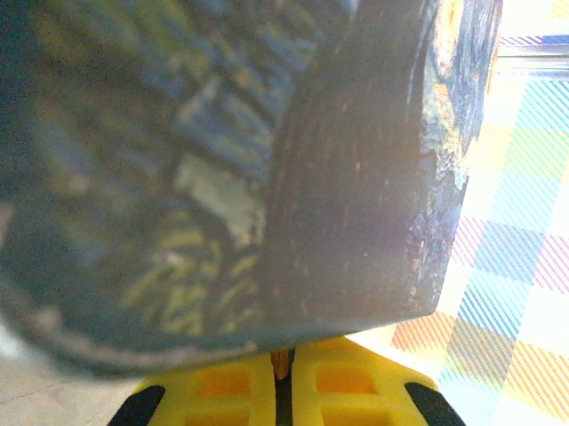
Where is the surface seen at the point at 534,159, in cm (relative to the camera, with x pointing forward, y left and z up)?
(58.8, -43.5, 9.3)

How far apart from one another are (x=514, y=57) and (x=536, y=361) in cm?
51.1

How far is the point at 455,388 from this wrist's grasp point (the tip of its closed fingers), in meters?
0.603

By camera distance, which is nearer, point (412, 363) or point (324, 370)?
point (324, 370)

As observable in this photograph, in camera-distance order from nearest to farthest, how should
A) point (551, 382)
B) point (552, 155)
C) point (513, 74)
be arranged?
1. point (551, 382)
2. point (552, 155)
3. point (513, 74)

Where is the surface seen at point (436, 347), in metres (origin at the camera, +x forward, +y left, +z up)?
(0.589, -0.266, -0.227)

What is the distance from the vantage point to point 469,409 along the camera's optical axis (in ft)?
1.793

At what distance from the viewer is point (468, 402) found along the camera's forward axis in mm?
549

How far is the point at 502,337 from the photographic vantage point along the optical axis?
54.9 centimetres

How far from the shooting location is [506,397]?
529 millimetres

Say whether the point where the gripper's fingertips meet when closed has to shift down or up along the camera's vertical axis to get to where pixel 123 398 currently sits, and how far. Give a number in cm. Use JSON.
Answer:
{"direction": "down", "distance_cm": 3.1}

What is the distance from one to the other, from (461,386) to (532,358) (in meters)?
0.114

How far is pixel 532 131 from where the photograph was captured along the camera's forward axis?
59.9 cm

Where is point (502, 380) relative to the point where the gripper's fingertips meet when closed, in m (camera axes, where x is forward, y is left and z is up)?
(0.443, -0.346, -0.223)

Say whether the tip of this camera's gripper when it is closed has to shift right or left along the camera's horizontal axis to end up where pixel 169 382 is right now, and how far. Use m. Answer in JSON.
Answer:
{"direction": "left", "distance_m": 0.021}

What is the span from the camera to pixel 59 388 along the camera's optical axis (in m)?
0.102

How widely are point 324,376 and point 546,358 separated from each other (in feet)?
2.042

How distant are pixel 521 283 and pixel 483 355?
0.430 ft

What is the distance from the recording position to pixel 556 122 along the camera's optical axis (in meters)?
0.586

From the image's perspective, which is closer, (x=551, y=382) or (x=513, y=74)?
(x=551, y=382)

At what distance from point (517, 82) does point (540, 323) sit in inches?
16.62

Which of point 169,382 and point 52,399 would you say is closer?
point 169,382

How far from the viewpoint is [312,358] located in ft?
0.238

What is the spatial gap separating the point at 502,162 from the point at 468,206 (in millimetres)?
95

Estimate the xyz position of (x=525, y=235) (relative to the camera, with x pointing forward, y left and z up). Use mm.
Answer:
(568, -405, -35)

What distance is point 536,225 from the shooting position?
564 mm

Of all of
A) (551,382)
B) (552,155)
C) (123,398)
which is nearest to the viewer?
(123,398)
